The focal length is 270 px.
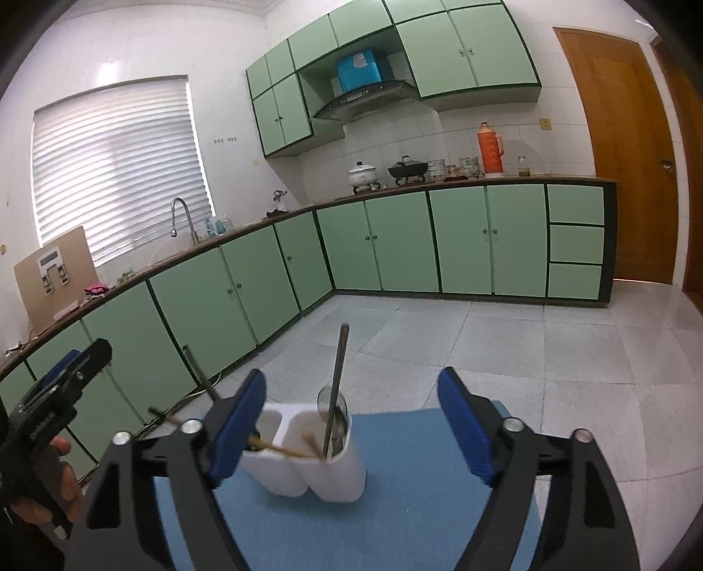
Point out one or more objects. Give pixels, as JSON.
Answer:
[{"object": "metal utensil", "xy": [336, 387]}]

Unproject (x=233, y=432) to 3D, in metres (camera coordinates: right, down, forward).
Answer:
(-0.042, 0.047, 0.081)

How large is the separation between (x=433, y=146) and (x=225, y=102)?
1894mm

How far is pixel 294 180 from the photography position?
255.8 centimetres

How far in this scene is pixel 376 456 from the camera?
334 mm

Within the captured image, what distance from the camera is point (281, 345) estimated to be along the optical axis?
5.674 feet

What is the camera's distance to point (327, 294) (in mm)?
2296

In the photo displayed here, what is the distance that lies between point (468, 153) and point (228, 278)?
1.91 m

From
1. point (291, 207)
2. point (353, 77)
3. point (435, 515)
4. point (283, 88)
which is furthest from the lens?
point (291, 207)

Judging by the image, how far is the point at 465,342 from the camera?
4.297 ft

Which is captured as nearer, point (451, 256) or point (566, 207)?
point (566, 207)

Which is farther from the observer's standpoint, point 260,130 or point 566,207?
point 260,130

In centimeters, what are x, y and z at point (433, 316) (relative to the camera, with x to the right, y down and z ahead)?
(51.7, 10.5, 163.0)

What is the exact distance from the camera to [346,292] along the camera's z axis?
2312mm

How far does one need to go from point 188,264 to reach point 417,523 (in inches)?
59.06

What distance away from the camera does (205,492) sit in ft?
0.16

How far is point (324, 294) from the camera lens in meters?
2.24

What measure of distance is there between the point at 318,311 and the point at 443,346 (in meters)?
1.08
